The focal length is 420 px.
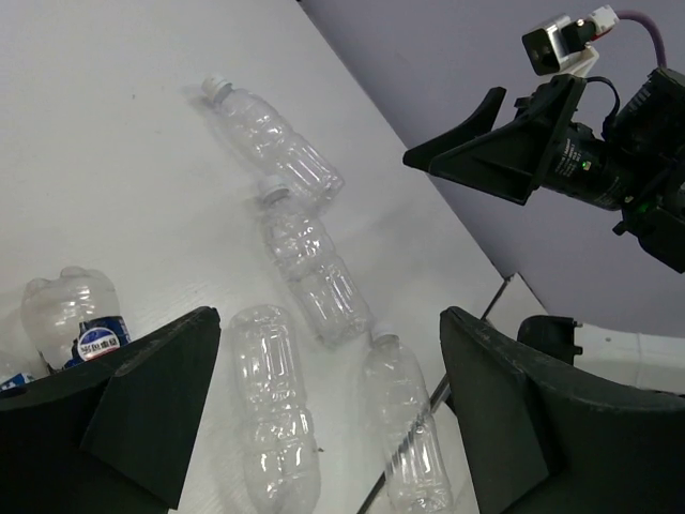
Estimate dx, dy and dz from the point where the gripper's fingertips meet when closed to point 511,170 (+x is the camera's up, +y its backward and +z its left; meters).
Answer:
(0.090, -0.182, -0.138)

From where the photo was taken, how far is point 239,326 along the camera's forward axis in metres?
0.426

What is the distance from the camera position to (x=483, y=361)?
104mm

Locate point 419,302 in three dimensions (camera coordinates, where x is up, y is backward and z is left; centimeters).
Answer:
(-5.8, -61.8, -10.8)

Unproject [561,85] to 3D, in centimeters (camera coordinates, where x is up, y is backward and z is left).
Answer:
(13.3, -31.0, -16.1)

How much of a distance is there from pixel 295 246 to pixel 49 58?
32.0 cm

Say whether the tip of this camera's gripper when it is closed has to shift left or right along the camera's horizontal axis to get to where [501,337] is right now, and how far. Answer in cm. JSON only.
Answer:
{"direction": "right", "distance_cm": 4.5}

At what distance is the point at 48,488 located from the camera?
0.066 metres

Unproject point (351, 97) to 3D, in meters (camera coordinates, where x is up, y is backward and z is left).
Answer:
(0.301, -0.762, -0.011)

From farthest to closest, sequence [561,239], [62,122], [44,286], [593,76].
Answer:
[561,239]
[593,76]
[62,122]
[44,286]

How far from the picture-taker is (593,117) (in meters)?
0.669

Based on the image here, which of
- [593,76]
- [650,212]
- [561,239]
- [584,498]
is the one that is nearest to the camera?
[584,498]

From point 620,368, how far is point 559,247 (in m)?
0.340

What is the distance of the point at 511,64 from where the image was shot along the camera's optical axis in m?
0.702

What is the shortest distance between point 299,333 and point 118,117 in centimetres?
30.5

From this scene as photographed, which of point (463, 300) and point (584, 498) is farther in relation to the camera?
point (463, 300)

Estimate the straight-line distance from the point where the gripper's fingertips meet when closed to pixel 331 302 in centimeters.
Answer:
31.4

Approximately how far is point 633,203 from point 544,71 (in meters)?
0.143

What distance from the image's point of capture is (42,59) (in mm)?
423

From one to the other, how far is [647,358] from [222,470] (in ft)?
1.541

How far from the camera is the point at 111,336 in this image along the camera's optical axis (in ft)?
0.977

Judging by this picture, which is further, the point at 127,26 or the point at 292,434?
the point at 127,26

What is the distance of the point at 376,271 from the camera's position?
1.940ft

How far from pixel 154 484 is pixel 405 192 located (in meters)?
0.671

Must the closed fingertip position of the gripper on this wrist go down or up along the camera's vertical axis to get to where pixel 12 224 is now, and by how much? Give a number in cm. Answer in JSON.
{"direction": "up", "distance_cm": 4.8}

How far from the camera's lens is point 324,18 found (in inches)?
33.73

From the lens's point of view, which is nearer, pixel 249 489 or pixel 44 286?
pixel 44 286
